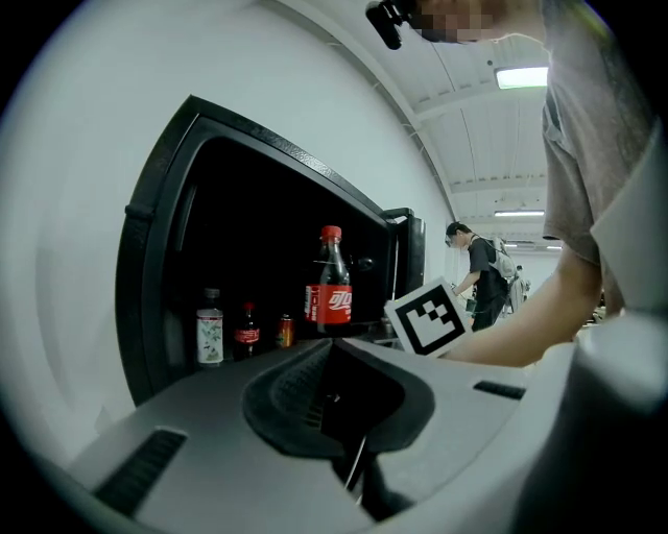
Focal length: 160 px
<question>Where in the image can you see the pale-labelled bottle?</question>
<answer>[210, 328]</answer>
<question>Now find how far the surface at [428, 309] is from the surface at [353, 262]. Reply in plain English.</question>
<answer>It's about 18.9 centimeters.</answer>
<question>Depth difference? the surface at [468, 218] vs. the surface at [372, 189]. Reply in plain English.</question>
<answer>The surface at [468, 218] sits 241.2 centimeters further back.</answer>
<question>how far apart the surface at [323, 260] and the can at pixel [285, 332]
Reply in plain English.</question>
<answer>That's roughly 31.6 centimeters.</answer>
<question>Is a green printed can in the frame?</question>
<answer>No</answer>
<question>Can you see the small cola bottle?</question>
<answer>Yes</answer>
